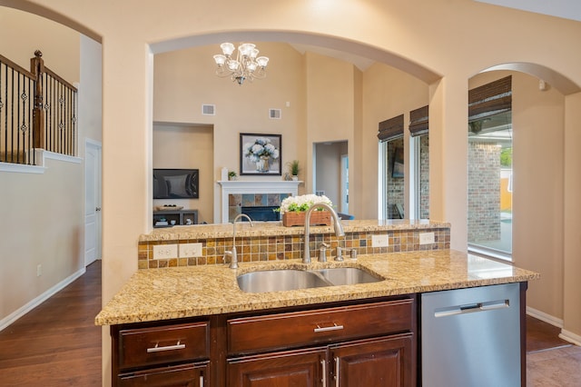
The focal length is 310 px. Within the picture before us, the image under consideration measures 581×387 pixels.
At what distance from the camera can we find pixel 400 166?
5.31 m

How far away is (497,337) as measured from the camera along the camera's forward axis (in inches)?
65.2

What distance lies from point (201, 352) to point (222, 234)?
0.75 metres

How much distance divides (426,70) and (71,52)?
5988 millimetres

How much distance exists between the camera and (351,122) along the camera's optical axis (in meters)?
6.45

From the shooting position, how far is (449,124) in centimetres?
236

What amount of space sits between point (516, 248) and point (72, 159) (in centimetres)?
608

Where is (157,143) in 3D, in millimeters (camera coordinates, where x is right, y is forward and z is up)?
(-2908, 6840, 1082)

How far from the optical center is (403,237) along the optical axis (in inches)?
89.7

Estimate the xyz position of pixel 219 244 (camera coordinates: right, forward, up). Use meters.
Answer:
(-0.44, 1.93, -0.32)

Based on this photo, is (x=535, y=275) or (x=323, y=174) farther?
(x=323, y=174)

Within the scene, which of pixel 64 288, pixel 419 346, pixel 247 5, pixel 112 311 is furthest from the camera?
pixel 64 288

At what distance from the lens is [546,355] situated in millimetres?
2590

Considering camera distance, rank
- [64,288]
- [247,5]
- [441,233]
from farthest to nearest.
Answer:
[64,288]
[441,233]
[247,5]

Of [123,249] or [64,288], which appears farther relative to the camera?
[64,288]

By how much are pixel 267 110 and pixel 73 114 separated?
12.0 feet

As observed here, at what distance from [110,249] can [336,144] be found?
265 inches

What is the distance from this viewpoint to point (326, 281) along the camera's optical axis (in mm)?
1899

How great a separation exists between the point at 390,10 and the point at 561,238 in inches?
107

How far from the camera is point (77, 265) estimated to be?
4934 millimetres

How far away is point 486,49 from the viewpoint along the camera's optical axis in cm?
243

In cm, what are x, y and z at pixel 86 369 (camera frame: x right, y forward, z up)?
(-161, 248, -139)

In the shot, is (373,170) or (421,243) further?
(373,170)
